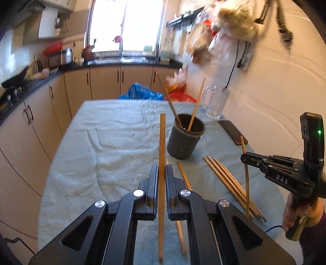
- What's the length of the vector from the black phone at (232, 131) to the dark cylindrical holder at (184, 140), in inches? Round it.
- 13 inches.
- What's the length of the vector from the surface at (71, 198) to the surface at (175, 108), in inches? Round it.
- 21 inches.
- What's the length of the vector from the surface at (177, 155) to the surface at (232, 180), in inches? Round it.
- 7 inches.
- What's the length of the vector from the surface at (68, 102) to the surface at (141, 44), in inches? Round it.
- 53 inches.
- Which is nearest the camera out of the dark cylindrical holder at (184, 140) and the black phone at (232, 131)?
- The dark cylindrical holder.
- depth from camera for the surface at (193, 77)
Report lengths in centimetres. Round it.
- 111 centimetres.
